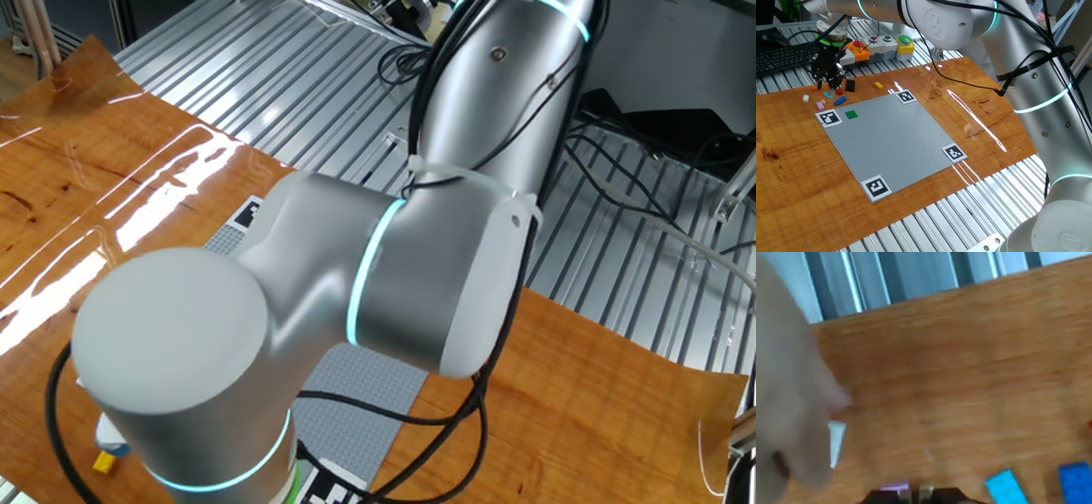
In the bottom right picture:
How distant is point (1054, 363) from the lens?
0.34 metres

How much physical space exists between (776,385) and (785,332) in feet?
0.07

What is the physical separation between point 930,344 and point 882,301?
0.120ft

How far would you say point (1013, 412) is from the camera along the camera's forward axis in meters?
0.34

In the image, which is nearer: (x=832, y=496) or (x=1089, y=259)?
(x=1089, y=259)

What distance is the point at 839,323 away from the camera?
0.34m

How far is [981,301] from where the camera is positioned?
33.2 centimetres

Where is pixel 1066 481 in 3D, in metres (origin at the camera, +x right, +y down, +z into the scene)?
(0.080, 0.057, 0.336)

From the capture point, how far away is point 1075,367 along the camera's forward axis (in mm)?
337

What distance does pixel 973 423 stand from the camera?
34.3 cm

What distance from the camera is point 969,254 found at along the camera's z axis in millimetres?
330

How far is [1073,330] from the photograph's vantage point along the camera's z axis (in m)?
0.33

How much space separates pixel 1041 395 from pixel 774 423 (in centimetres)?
16.4

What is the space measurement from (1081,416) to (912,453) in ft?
0.33

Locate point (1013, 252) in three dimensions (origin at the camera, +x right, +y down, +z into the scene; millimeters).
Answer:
(50, -70, 329)

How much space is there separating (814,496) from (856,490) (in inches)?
0.98

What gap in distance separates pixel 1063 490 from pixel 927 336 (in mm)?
116

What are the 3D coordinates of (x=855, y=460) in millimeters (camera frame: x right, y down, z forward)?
(-40, 48, 347)

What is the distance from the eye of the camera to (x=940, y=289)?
33.3cm
